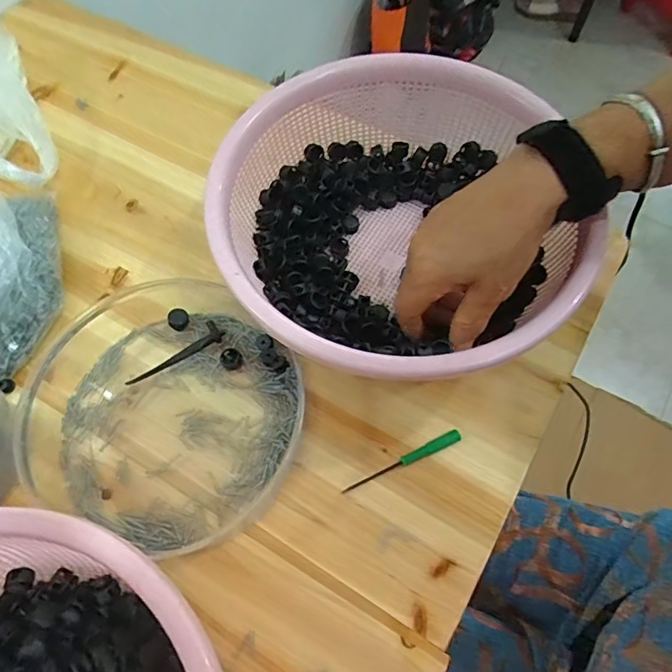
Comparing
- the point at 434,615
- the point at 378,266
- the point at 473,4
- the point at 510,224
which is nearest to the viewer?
the point at 510,224

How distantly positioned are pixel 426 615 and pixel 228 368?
0.761ft

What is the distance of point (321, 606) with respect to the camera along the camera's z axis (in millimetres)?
340

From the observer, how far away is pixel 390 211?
0.467 m

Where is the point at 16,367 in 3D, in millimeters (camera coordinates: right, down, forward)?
(-268, 26, 412)

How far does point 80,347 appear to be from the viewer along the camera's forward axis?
0.426m

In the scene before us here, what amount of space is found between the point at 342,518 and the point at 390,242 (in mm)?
243

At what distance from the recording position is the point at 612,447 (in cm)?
122.9

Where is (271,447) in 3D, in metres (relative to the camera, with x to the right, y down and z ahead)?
(-0.049, 0.085, 0.373)

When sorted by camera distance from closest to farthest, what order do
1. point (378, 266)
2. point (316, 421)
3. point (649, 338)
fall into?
1. point (316, 421)
2. point (378, 266)
3. point (649, 338)

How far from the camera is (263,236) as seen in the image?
16.16 inches

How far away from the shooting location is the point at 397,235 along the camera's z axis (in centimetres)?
45.6

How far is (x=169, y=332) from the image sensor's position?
42.5cm

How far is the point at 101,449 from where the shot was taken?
387mm

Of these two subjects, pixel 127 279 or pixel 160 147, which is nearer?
pixel 127 279

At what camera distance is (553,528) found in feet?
1.832

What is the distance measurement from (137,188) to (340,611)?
0.425m

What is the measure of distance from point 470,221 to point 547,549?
428 mm

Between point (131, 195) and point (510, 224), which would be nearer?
point (510, 224)

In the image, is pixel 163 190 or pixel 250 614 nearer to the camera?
pixel 250 614

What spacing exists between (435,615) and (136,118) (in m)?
0.552

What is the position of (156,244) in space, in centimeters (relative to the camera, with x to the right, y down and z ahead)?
(-17.2, -8.8, 47.1)

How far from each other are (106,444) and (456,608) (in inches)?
11.29
